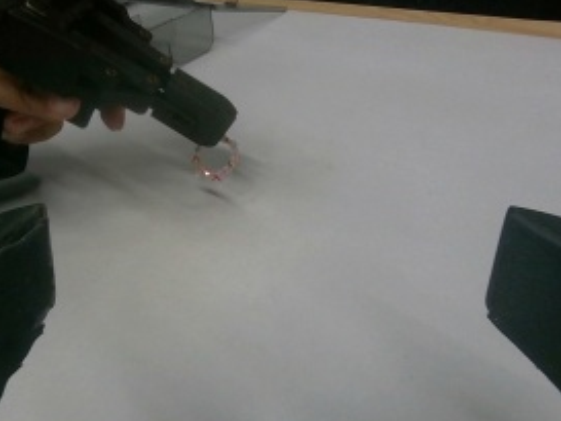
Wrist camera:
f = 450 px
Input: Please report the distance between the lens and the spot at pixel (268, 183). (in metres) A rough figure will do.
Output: 0.26 m or so.
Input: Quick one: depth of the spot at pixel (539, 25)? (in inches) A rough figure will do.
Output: Looks like 18 in.
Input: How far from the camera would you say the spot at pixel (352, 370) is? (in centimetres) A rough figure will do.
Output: I'd say 17 cm.
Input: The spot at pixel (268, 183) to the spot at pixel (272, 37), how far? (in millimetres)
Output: About 249 mm apart.
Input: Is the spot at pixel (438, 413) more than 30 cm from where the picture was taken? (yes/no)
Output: no
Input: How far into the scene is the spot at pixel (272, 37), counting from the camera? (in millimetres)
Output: Looks like 455 mm.
